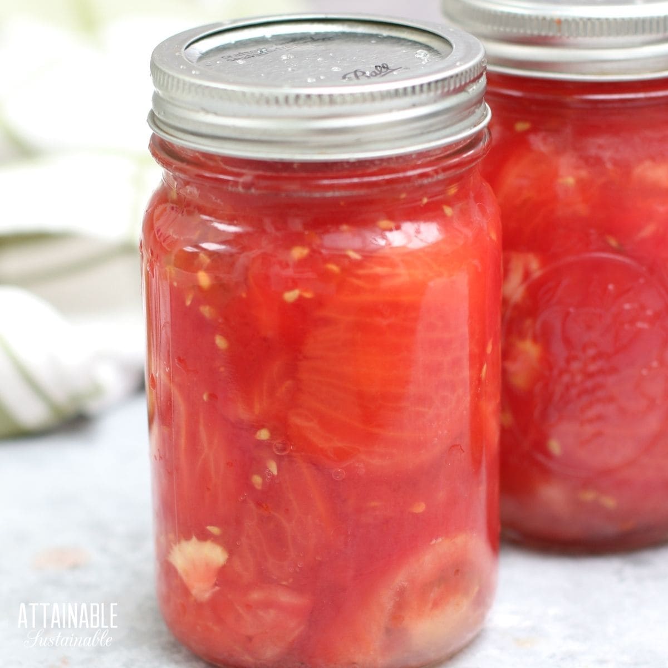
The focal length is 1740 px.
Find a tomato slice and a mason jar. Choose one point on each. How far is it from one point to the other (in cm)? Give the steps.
Tomato slice: at (387, 362), depth ≈ 44.8 cm
Mason jar: at (324, 343), depth ≈ 44.3 cm
Gap in the image plane ≈ 1.7 cm
Depth gap = 44.8 - 44.3 = 0.5 cm
Distance = √(gap in the image plane² + depth gap²) = √(1.7² + 0.5²) = 1.8 cm
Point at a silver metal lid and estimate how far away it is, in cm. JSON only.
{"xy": [319, 87], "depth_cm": 42.6}
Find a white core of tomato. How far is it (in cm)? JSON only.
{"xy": [198, 565], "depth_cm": 47.7}
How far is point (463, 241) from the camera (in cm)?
45.4
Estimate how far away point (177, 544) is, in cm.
48.2
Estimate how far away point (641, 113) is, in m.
0.494
